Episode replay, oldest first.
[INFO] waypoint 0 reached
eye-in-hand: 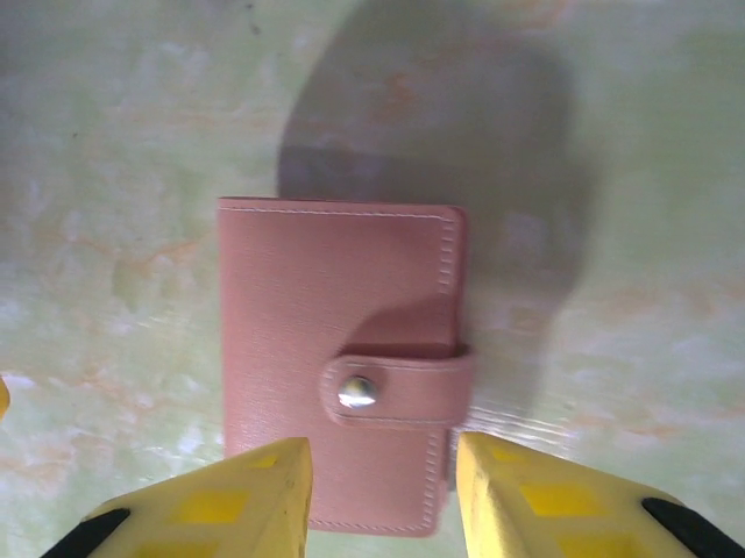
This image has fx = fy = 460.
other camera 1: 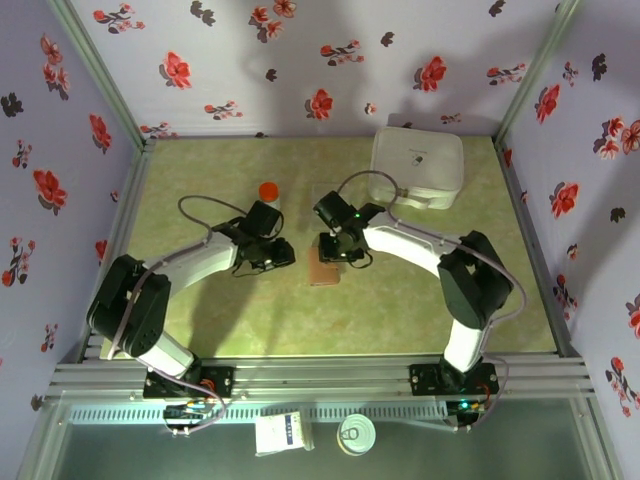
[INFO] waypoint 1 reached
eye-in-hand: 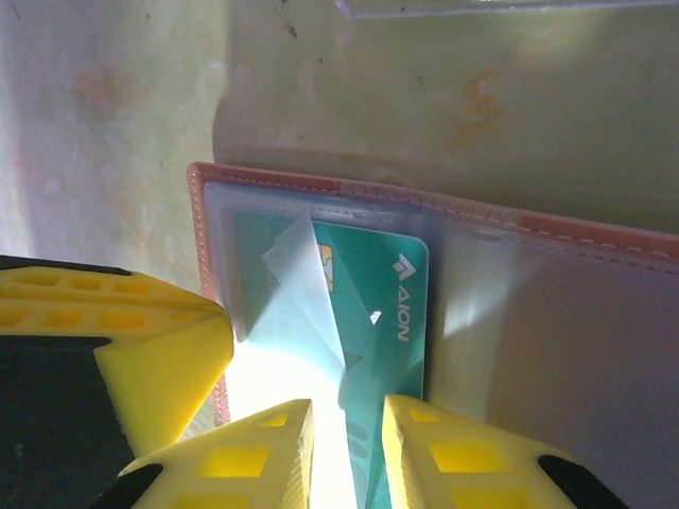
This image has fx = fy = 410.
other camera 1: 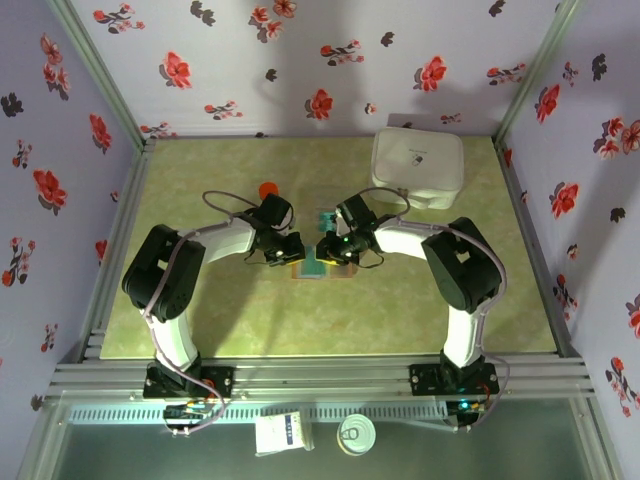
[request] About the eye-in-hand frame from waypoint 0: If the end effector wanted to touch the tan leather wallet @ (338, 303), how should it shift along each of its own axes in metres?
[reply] The gripper-frame move from the fingertips to the tan leather wallet @ (338, 303) is 0.012 m to the left, 0.012 m up and 0.045 m forward.
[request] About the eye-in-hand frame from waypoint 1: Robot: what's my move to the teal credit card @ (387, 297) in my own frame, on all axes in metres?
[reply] The three-part move needed to put the fingertips on the teal credit card @ (387, 297) is 0.008 m to the right, 0.026 m up and 0.008 m forward.
